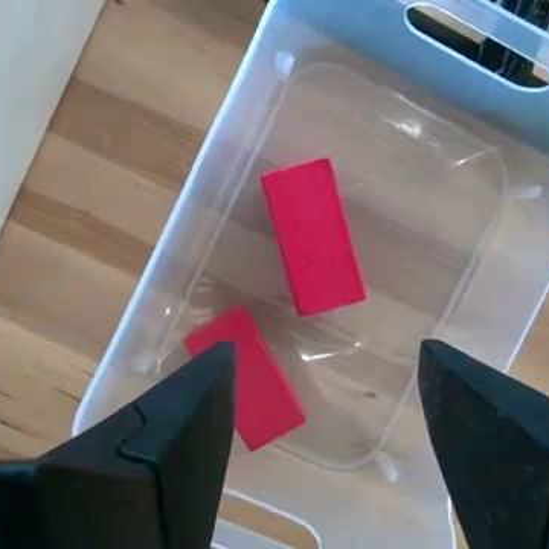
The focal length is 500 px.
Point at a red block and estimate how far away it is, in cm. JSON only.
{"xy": [269, 406], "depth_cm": 22.4}
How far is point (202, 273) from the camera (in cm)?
23.9
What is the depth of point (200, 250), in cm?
23.7
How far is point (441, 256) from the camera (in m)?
0.246
